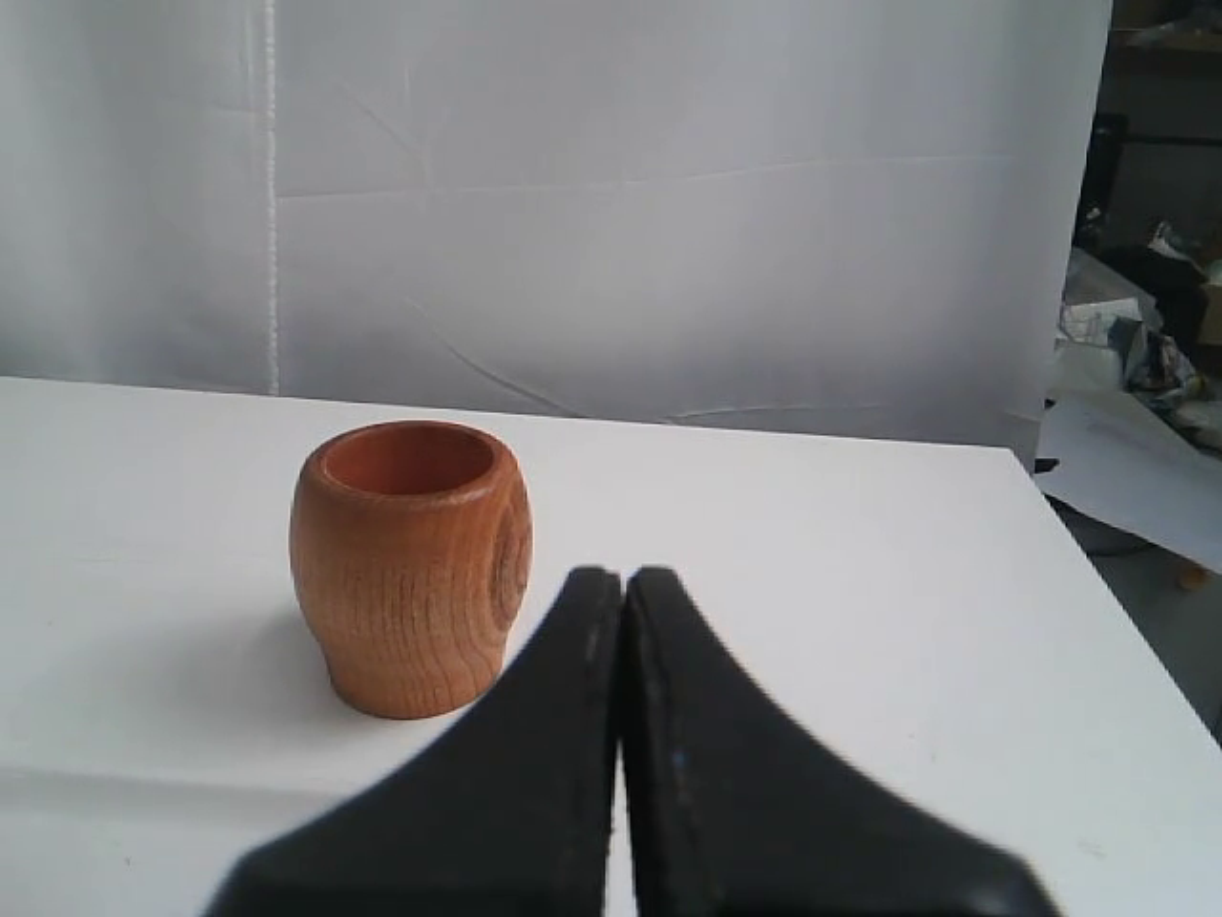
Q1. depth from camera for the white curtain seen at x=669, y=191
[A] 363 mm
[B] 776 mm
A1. B

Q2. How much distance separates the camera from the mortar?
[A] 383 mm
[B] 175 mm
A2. A

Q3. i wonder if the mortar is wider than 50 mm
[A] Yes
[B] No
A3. A

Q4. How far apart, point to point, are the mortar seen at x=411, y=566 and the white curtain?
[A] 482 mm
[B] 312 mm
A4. A

